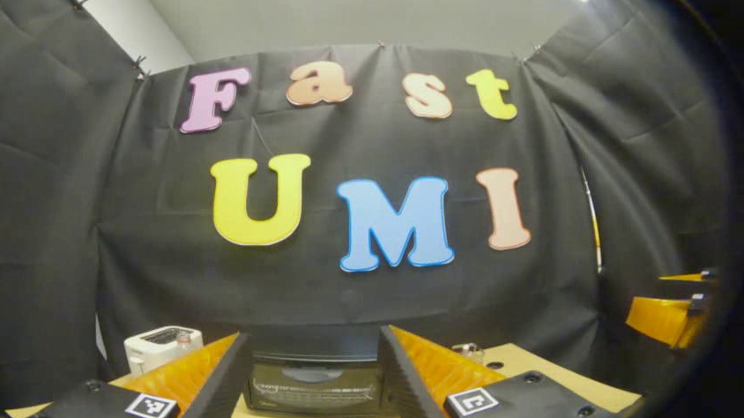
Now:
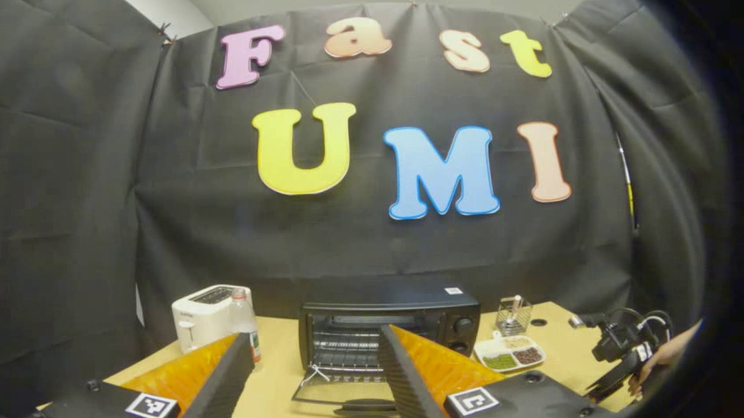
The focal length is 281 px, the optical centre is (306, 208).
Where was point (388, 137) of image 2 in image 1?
[342, 189]
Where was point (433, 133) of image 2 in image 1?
[387, 185]
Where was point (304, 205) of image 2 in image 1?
[257, 254]
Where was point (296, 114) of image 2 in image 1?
[253, 164]
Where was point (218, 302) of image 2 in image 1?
[166, 343]
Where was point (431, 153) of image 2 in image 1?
[384, 206]
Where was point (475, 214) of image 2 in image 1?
[428, 265]
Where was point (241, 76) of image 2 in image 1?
[204, 120]
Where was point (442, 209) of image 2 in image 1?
[395, 261]
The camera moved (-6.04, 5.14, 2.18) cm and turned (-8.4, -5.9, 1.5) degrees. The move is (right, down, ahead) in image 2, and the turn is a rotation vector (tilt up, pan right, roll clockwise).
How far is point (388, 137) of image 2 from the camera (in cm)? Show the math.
Match in image 1: (342, 189)
Lens distortion: too large to triangulate
Depth ≈ 85.7 cm
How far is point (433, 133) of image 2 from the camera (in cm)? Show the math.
Match in image 1: (387, 185)
Lens distortion: too large to triangulate
Depth ≈ 83.0 cm
